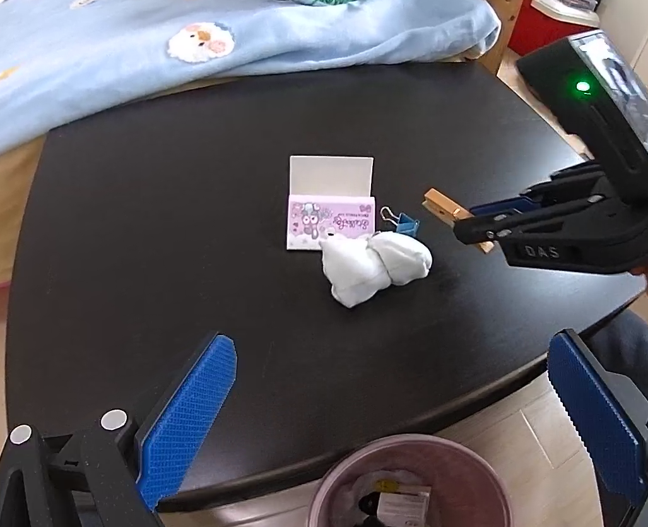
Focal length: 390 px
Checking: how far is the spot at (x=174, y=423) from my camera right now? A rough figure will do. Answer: 8 cm
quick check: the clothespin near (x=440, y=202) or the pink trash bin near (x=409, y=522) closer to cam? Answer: The clothespin
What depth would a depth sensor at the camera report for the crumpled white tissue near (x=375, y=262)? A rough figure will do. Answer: 24 cm
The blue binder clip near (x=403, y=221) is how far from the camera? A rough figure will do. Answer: 27 cm
